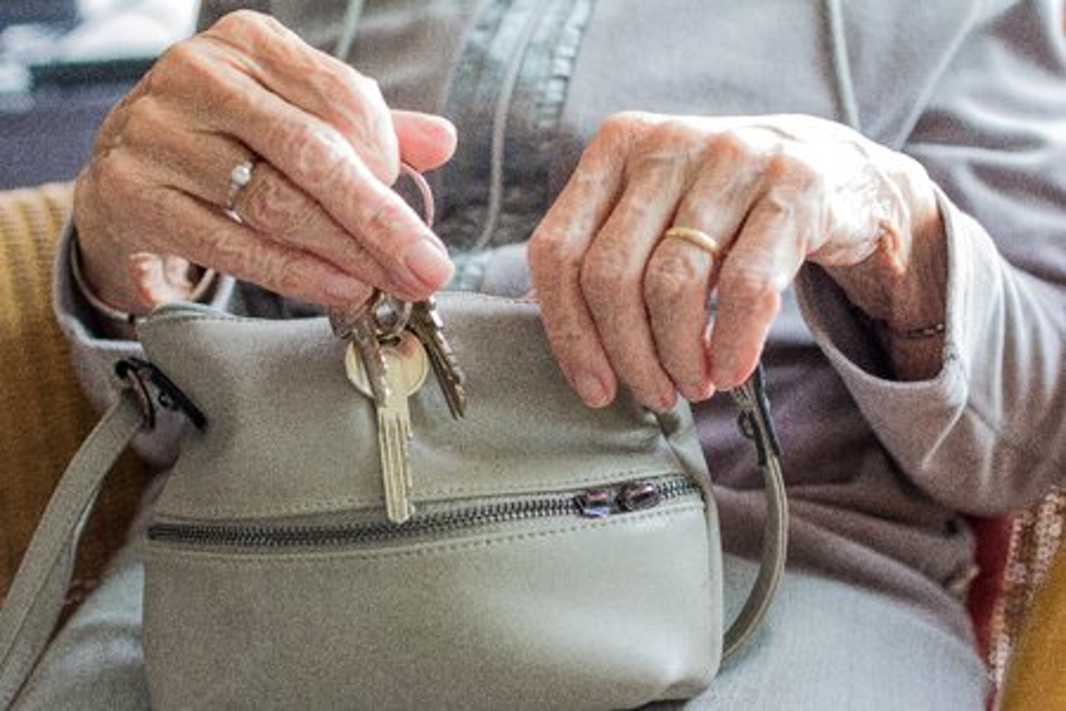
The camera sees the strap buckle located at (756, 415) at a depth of 666 millimeters.
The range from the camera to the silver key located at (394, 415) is 640 millimeters.
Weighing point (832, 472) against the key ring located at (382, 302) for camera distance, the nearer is the key ring located at (382, 302).
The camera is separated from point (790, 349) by 768 millimeters.
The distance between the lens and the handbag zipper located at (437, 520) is 634 millimeters.
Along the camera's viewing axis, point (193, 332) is 659 millimeters out.
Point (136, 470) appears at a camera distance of 853 millimeters.
